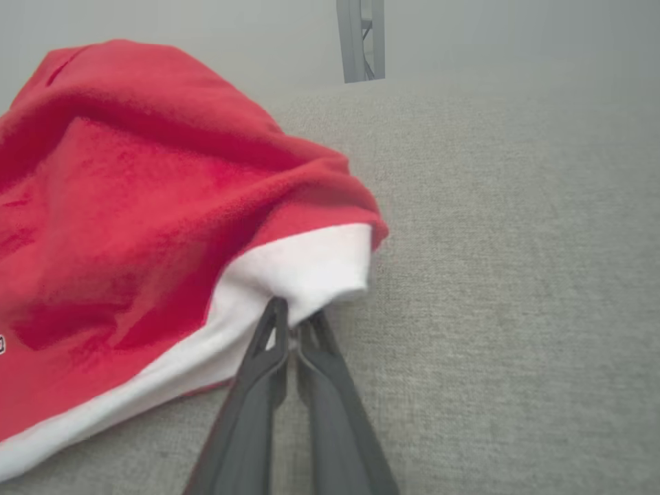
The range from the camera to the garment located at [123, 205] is 10 cm.
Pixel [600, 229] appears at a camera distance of 14 cm.
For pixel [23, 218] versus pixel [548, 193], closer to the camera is pixel [23, 218].
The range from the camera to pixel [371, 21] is 55 cm.
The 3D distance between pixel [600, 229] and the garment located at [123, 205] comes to 17 cm.
